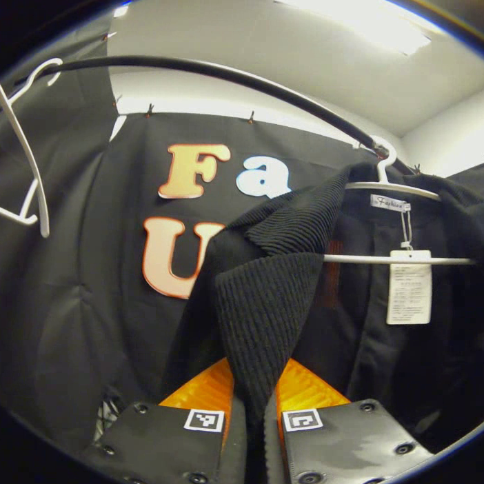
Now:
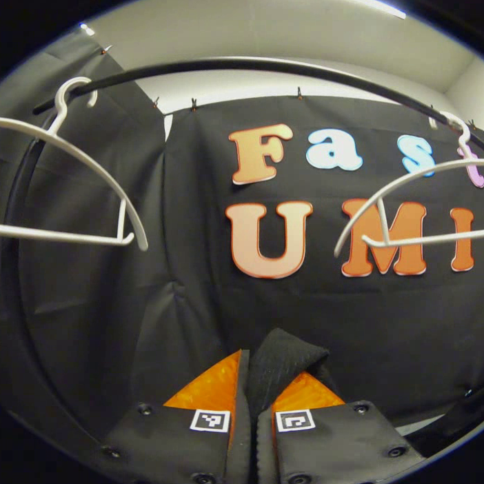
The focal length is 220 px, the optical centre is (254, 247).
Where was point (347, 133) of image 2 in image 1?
[283, 163]
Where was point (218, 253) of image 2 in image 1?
[130, 264]
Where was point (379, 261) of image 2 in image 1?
hidden
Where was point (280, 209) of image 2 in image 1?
[198, 229]
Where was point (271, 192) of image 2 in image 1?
[193, 210]
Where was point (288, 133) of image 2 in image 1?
[226, 155]
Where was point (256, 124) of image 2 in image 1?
[198, 140]
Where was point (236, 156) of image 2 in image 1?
[169, 169]
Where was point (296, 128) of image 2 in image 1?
[235, 151]
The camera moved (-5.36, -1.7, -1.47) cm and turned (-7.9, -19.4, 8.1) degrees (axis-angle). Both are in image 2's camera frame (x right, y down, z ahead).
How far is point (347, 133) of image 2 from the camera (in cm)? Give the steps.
In image 1: (283, 163)
Lens distortion: too large to triangulate
Estimated depth ≈ 79.8 cm
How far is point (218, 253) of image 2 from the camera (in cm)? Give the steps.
In image 1: (130, 264)
Lens distortion: too large to triangulate
Estimated depth ≈ 88.5 cm
